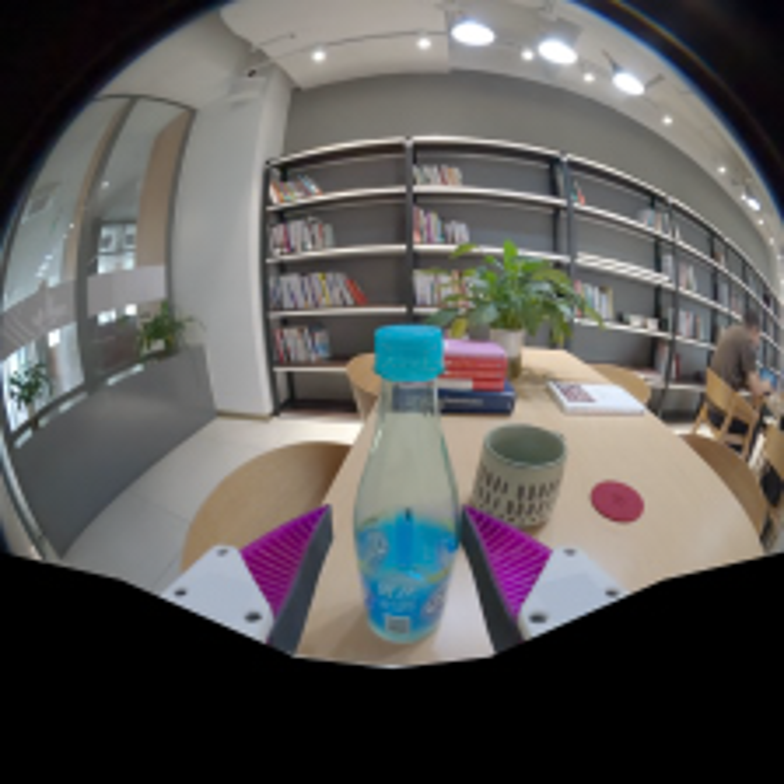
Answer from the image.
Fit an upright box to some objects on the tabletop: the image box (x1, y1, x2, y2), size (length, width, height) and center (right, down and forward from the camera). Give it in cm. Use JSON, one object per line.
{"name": "clear bottle", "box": [354, 326, 462, 644], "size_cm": [5.5, 3.3, 22.4], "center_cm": [0.8, 8.6, 15.0]}

